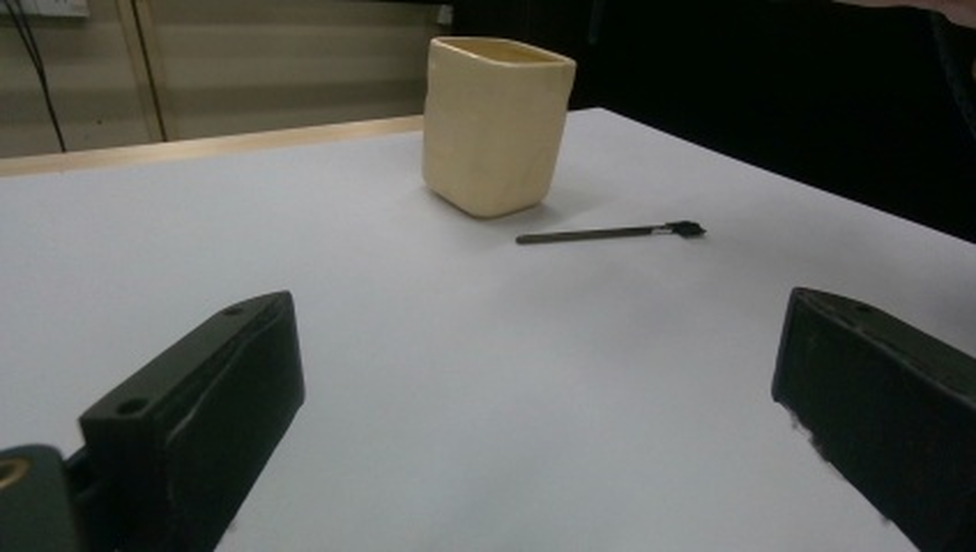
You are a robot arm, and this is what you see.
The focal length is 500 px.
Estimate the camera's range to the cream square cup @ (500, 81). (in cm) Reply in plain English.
Its depth is about 30.8 centimetres.
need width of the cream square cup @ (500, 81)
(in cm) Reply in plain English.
roughly 9.9 centimetres
